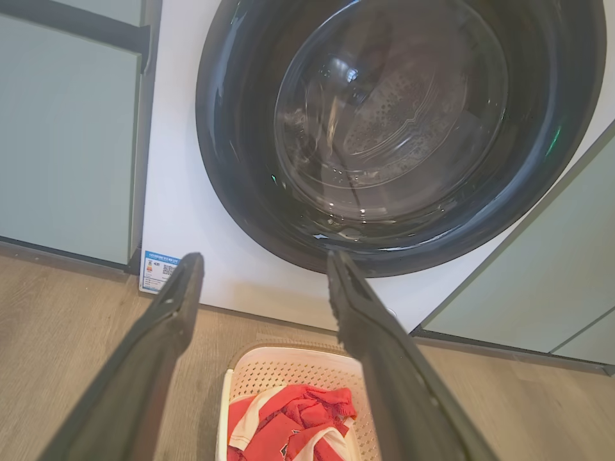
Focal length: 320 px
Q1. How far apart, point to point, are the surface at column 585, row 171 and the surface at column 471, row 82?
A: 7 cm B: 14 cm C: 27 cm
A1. C

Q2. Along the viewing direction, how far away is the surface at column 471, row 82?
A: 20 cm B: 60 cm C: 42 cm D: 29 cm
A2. C

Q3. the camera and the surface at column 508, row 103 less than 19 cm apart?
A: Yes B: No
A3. B

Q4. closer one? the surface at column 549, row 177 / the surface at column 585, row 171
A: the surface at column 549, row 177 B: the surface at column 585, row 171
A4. A

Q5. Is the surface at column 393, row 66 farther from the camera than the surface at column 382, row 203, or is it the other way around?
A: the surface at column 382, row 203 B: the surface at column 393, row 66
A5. A

